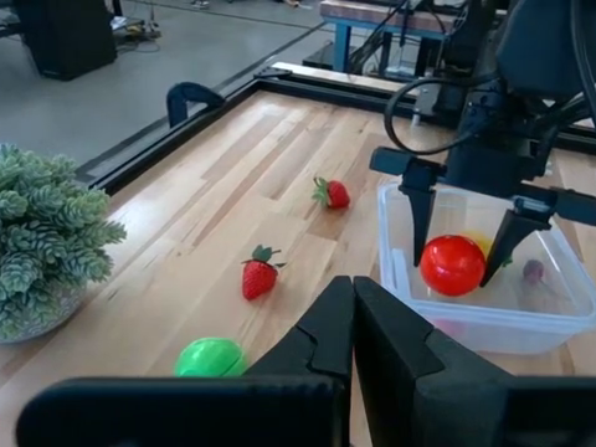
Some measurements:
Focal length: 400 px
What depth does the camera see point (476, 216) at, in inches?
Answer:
16.6
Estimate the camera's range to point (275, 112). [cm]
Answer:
71.1
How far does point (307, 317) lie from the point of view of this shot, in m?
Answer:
0.079
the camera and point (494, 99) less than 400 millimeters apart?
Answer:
yes
